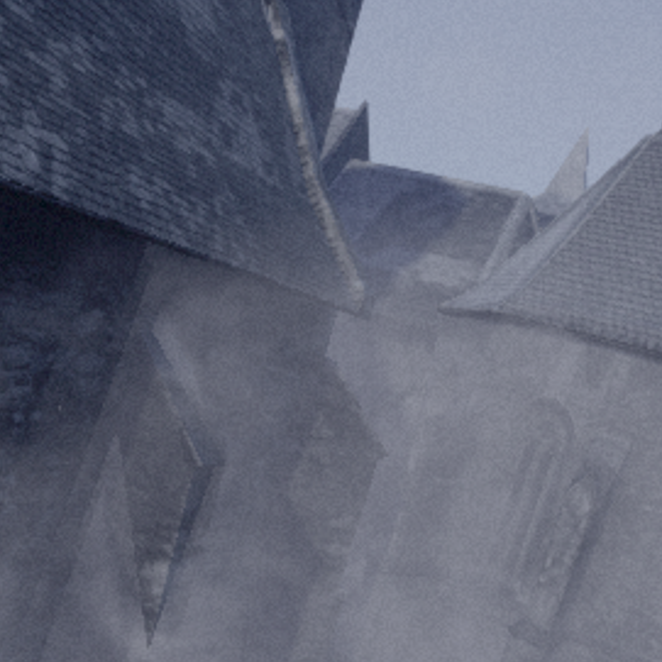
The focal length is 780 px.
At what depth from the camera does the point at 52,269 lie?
7.29 meters

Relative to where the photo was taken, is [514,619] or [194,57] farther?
[514,619]

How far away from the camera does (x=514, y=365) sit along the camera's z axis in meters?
15.4

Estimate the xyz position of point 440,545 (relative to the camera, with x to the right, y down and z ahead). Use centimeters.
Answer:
(224, 442, 1538)

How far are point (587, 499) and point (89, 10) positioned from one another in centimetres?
1009

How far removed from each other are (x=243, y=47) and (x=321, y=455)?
6.13 metres

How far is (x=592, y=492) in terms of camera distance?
13.0m

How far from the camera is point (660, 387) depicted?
1385 centimetres

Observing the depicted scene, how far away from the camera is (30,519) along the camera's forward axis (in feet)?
25.0

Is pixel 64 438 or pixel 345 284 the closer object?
pixel 64 438

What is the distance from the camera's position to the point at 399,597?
1492 cm

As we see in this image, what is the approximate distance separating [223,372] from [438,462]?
20.3ft

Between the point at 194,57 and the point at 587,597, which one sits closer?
the point at 194,57

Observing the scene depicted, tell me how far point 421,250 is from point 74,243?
16519 mm

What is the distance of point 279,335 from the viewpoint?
11496mm

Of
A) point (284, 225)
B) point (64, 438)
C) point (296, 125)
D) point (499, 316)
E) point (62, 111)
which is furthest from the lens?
point (499, 316)

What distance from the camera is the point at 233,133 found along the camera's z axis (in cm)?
1102

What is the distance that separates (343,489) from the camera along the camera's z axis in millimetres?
12675

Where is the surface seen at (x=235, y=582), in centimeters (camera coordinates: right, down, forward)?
(-155, 411, 1212)

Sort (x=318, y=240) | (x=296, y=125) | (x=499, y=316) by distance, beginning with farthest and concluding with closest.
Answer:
(x=499, y=316) → (x=296, y=125) → (x=318, y=240)

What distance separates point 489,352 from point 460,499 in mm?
2983

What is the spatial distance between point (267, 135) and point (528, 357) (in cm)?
657

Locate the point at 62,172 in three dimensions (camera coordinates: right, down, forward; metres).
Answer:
(-2.21, -1.23, 6.79)
